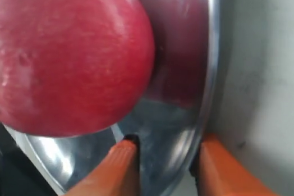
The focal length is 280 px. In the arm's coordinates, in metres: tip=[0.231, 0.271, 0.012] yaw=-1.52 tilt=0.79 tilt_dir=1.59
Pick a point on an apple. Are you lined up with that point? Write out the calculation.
Apple: at (65, 42)
Going straight down, the gripper lands at: (188, 143)
Offset right in the picture ≈ -0.022 m
Offset up in the picture ≈ 0.050 m
Picture right, in the arm's axes = (cos(yaw), sin(yaw)) = (cos(-1.52), sin(-1.52)) = (0.051, -0.999)
Picture up, in the arm's axes = (-sin(yaw), cos(yaw)) = (0.999, 0.051)
Move = offset right × picture right + offset up × picture up = -0.022 × (0.051, -0.999) + 0.050 × (0.999, 0.051) = (0.049, 0.025) m
Goal = tip + move = (0.231, 0.271) + (0.049, 0.025) = (0.280, 0.296) m
Length of the move = √(0.049² + 0.025²) = 0.055 m
Lined up (within 0.02 m)? 0.055 ≥ 0.02, so no
